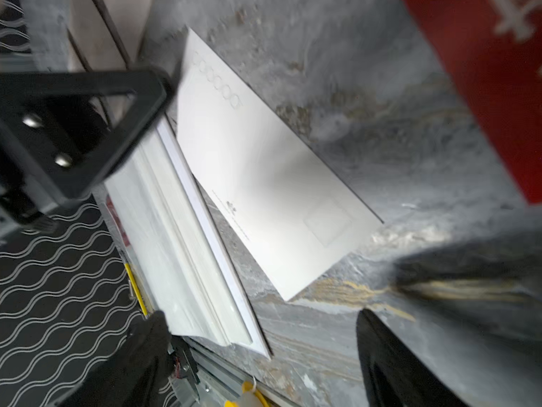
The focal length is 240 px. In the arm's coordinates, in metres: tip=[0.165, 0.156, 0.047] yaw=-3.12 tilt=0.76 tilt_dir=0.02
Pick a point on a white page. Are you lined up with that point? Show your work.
White page: pixel (299, 218)
Where the gripper would land if it went straight down: (325, 263)
Error right in the picture: about -0.019 m
Error up in the picture: about 0.017 m
Picture right, in the arm's axes = (cos(yaw), sin(yaw)) = (cos(-3.12), sin(-3.12)) = (-1.000, -0.022)
Picture up, in the arm's axes = (-sin(yaw), cos(yaw)) = (0.022, -1.000)
Move = error right * picture right + error up * picture up = -0.019 * (-1.000, -0.022) + 0.017 * (0.022, -1.000) = (0.019, -0.017) m
Target = tip + move = (0.165, 0.156) + (0.019, -0.017) = (0.184, 0.139) m
Distance to move = sqrt(0.019^2 + (-0.017)^2) = 0.025 m
Lined up (within 0.02 m)? 0.025 >= 0.02, so no
